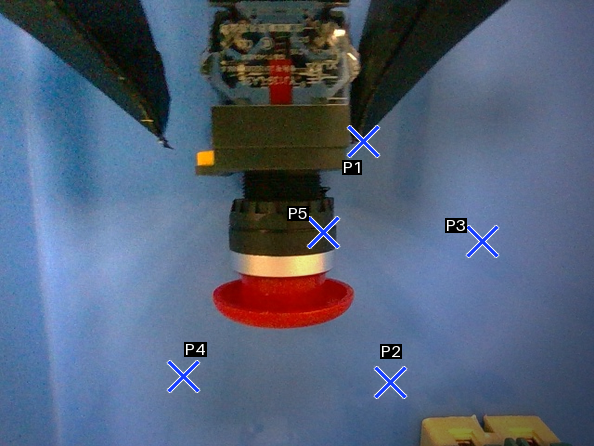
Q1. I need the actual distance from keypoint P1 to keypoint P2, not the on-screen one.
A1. 8.6 centimetres

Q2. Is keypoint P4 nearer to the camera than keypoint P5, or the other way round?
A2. keypoint P5

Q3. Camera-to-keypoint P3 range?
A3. 12.5 centimetres

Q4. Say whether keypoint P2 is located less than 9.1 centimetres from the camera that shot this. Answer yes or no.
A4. no

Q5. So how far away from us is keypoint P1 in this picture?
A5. 11.8 centimetres

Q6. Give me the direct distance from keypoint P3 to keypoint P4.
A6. 11.4 centimetres

